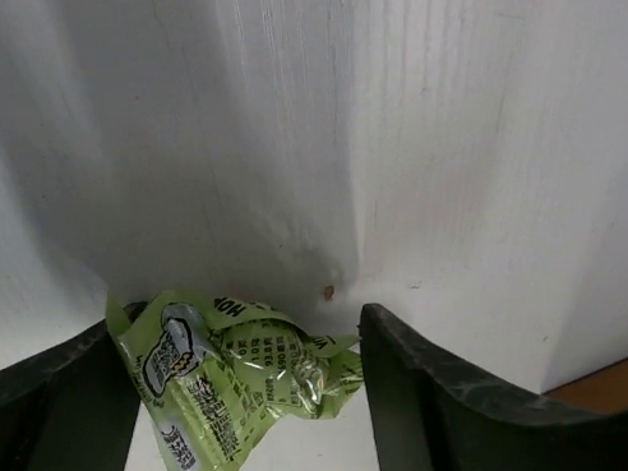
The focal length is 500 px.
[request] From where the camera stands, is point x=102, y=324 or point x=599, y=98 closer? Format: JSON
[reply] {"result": "point x=102, y=324"}
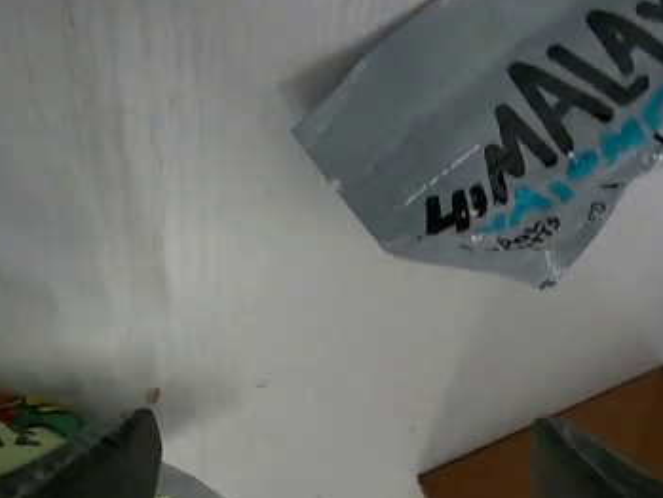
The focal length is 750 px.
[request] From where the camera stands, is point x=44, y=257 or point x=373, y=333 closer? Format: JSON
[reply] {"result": "point x=44, y=257"}
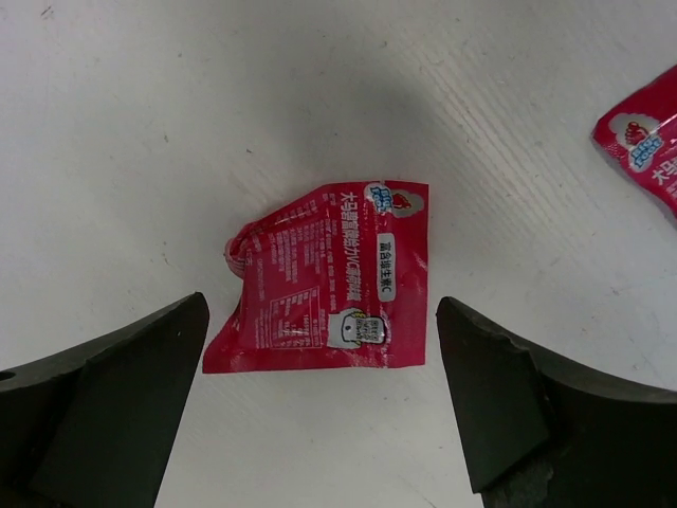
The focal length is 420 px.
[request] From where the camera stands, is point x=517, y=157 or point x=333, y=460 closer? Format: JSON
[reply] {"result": "point x=517, y=157"}
